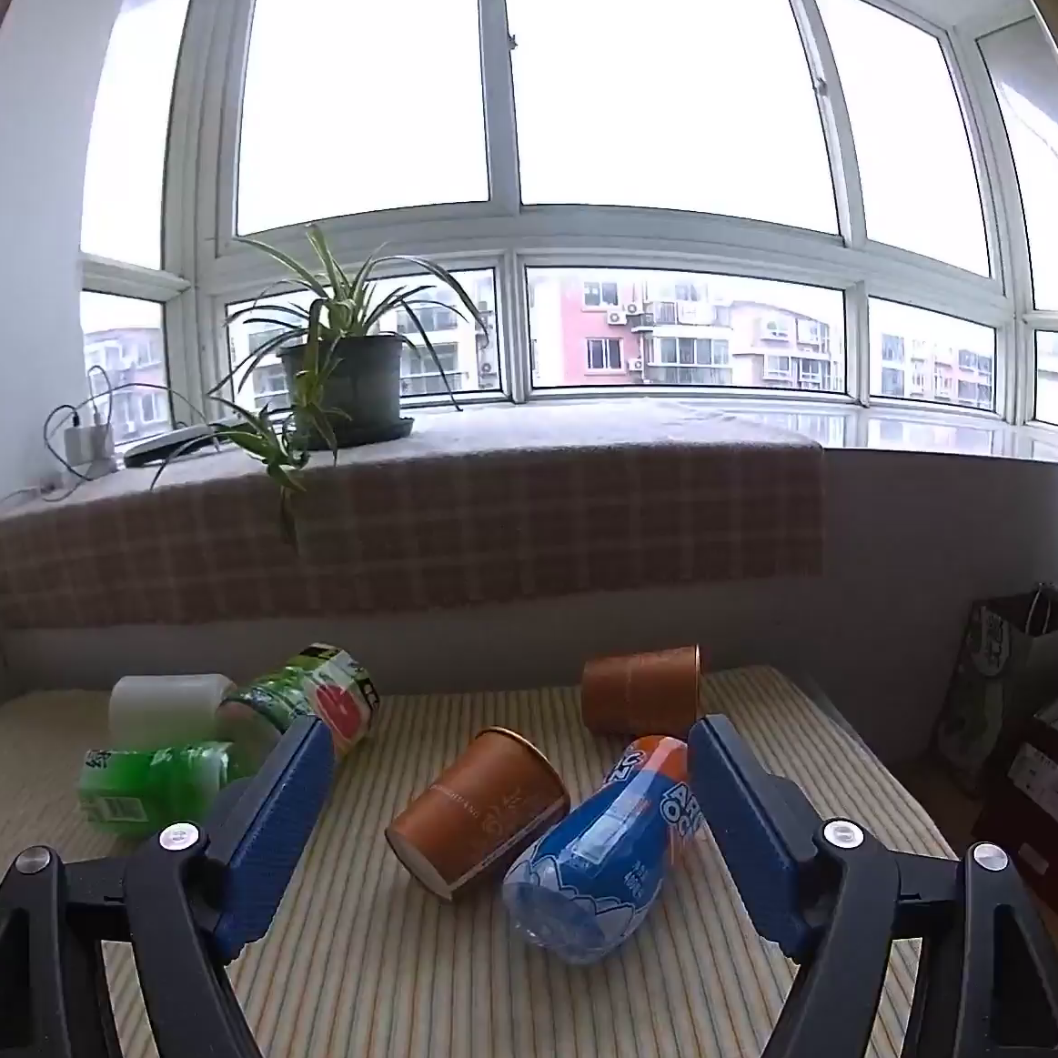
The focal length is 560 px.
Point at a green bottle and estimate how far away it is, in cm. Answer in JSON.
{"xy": [130, 795], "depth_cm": 26.3}
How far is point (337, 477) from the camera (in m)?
0.441
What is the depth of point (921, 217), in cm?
100.5
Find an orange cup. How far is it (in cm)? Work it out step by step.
Position in the image: (636, 692)
Edge pixels: (581, 692), (700, 692)
Apparent size = 700 − 581 = 119 px
Physical size ≈ 8.2 cm
Depth = focal length × physical size / apparent size = 560 × 8.2 / 119 = 38.6 cm
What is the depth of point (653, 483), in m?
0.459
